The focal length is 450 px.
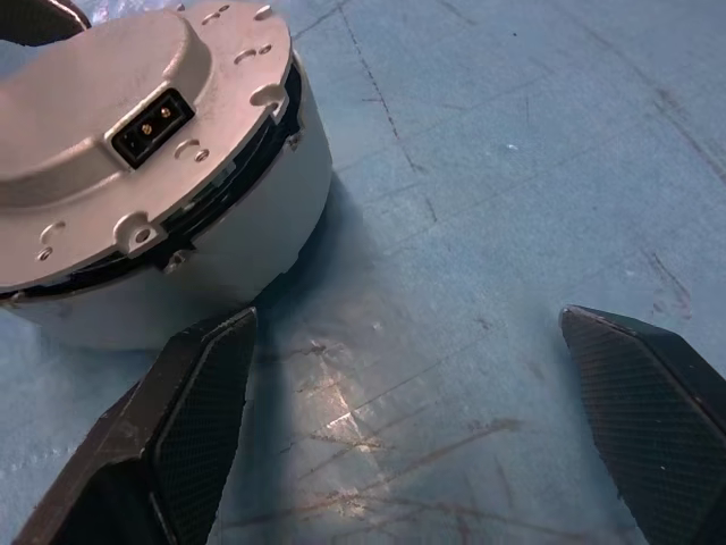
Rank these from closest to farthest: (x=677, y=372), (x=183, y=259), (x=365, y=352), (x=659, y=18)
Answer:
(x=677, y=372)
(x=183, y=259)
(x=365, y=352)
(x=659, y=18)

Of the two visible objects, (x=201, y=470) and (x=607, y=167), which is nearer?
(x=201, y=470)

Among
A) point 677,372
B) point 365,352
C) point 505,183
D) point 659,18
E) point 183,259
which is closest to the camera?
point 677,372

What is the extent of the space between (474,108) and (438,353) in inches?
3.52

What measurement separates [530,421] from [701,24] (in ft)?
0.549

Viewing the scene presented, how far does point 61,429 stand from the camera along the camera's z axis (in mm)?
109

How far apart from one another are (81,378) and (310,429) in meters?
0.062

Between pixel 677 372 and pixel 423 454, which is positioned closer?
pixel 677 372

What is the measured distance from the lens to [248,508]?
95 millimetres

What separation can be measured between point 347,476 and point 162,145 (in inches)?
3.13

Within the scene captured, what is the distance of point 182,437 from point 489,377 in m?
0.070

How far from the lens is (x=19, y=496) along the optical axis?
0.102 metres

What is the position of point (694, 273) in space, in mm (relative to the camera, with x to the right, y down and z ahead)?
(88, -1, 115)

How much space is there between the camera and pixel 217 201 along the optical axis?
0.086 m

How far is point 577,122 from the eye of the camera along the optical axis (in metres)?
0.145

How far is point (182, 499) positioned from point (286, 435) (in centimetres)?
4.0

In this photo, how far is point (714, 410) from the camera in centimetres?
6.0

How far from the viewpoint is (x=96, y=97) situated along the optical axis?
0.092 meters

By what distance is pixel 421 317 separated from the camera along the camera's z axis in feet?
0.373

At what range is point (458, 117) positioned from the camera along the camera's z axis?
150 mm

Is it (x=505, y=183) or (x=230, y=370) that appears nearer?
(x=230, y=370)

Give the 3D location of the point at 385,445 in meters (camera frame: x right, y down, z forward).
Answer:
(0.006, 0.038, 0.099)

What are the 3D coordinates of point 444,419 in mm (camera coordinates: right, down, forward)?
(20, 33, 101)
